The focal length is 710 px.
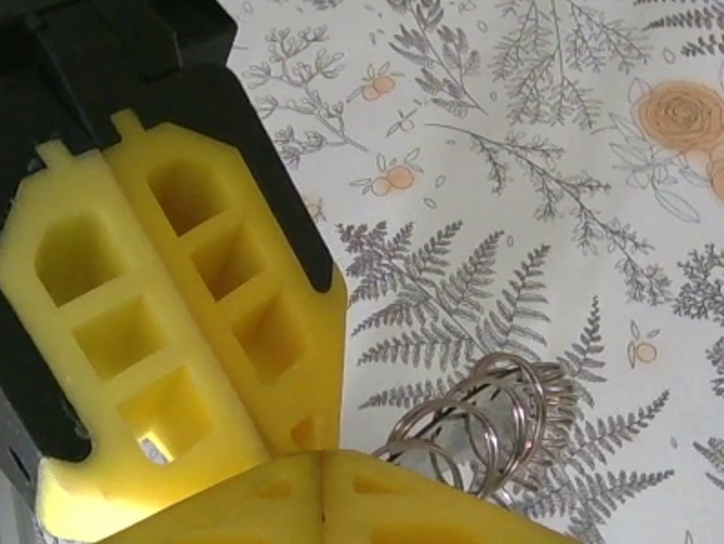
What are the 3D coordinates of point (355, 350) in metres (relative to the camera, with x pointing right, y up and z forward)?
(-0.003, -0.031, 0.292)

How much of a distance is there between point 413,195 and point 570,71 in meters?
0.102

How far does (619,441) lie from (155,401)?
21.2cm

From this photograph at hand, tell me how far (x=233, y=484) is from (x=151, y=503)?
1.4 cm

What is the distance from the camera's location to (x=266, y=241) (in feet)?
0.343

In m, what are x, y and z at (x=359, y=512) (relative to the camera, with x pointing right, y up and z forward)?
(0.000, -0.025, 0.075)

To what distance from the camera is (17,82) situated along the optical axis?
91 millimetres

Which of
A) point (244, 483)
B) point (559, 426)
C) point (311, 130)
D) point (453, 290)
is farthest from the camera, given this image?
point (311, 130)

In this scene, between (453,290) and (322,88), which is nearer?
(453,290)

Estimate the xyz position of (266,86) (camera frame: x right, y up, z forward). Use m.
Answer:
(-0.050, 0.097, 0.364)

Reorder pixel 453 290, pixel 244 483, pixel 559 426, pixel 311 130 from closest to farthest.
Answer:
pixel 244 483, pixel 559 426, pixel 453 290, pixel 311 130

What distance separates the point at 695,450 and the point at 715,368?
32 mm

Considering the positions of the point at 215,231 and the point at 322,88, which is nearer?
the point at 215,231

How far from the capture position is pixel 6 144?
3.40 inches

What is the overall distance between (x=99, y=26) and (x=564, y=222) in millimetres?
244

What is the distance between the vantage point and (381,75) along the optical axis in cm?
35.8

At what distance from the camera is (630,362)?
0.907 feet

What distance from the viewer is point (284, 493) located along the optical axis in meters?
0.080

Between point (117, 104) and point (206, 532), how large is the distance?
5.6 cm

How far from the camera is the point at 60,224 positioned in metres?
0.087

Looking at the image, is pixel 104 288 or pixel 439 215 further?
pixel 439 215

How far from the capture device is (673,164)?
31.3cm

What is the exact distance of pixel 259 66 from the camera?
37.2 cm
